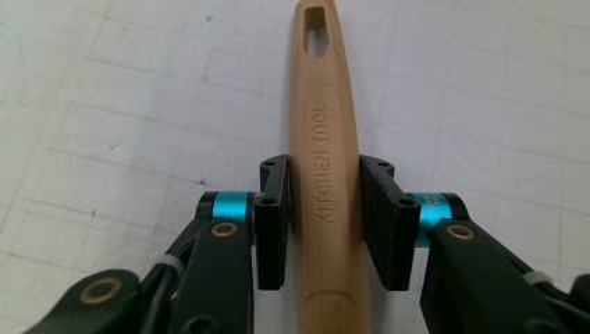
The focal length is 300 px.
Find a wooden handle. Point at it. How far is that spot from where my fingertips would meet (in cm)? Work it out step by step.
Where the fingertips would meet: pixel (320, 187), depth ≈ 11.4 cm
Wooden handle: pixel (330, 266), depth ≈ 7.8 cm
Ahead = object depth - fingertip depth = 7.8 - 11.4 = -3.6 cm
Right of the fingertips ≈ -0.1 cm
Down from the fingertips ≈ 1.8 cm
Straight-line distance = sqrt(ahead^2 + right^2 + down^2) = sqrt((-3.6)^2 + (-0.1)^2 + 1.8^2) = 4.0 cm
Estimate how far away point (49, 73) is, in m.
0.119
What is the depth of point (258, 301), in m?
0.098
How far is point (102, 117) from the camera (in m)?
0.116
